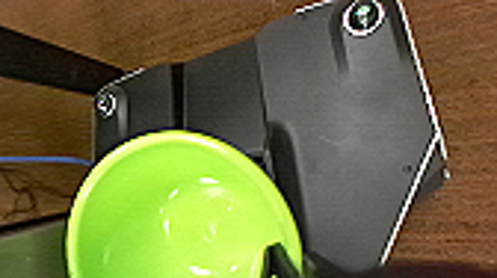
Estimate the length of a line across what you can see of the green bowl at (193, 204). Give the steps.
Actual size ~ 11.2 cm
Opposite edges: (75, 204), (285, 204)
Apparent size = 285 - 75 = 210 px
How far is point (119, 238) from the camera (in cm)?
15.3
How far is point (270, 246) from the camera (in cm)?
13.3
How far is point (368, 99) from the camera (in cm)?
38.7
